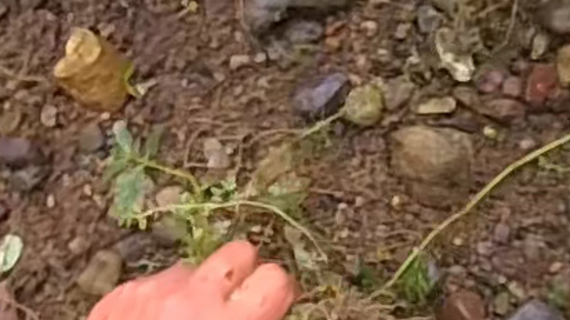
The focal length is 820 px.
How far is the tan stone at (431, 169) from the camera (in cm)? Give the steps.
Edges: (389, 164), (473, 164)
Real span ≈ 4.8 cm
Span in pixels = 473 - 389 = 84 px
Depth = focal length × real span / span in pixels = 820 × 4.8 / 84 = 46.9 cm
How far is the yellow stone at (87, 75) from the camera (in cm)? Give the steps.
Edges: (64, 45), (130, 94)
Real span ≈ 4.8 cm
Span in pixels = √((130 - 64)² + (94 - 45)²) = 82 px
Depth = focal length × real span / span in pixels = 820 × 4.8 / 82 = 48.0 cm
